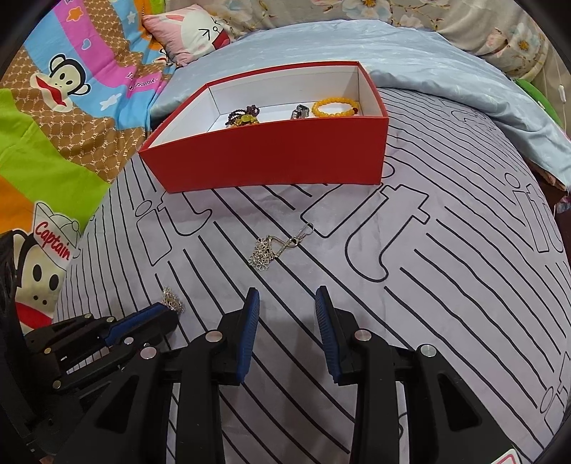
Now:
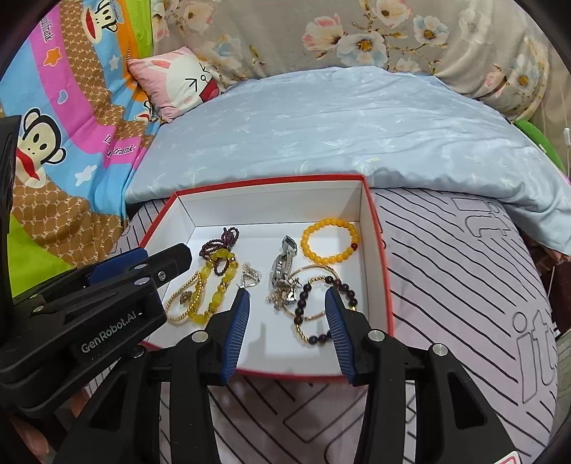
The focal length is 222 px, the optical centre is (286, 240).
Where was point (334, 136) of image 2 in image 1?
[337, 56]
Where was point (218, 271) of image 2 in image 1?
hidden
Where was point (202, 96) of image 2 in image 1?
[215, 44]
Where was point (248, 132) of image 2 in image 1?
[264, 58]
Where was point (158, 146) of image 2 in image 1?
[178, 79]
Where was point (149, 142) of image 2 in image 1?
[168, 78]
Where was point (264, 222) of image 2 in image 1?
[281, 103]
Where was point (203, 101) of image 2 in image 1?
[216, 48]
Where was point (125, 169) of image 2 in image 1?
[148, 93]
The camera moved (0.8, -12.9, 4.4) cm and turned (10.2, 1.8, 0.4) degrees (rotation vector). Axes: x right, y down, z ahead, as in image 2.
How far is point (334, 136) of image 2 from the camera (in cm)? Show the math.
Same point in image 1: (337, 56)
Lens distortion: too large to triangulate
Estimated depth ≈ 33.8 cm
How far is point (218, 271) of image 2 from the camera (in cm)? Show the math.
Same point in image 1: hidden, so can't triangulate
Estimated depth ≈ 23.9 cm
